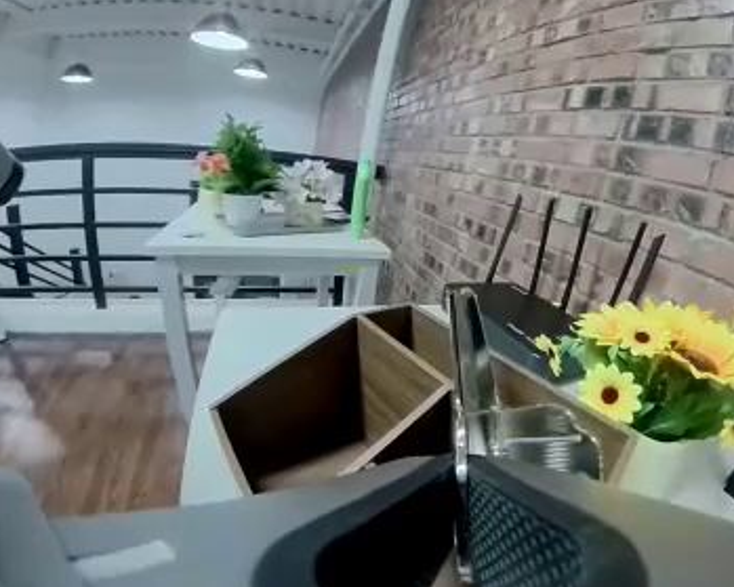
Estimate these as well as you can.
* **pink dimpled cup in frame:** 0.
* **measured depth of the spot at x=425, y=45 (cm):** 126.6
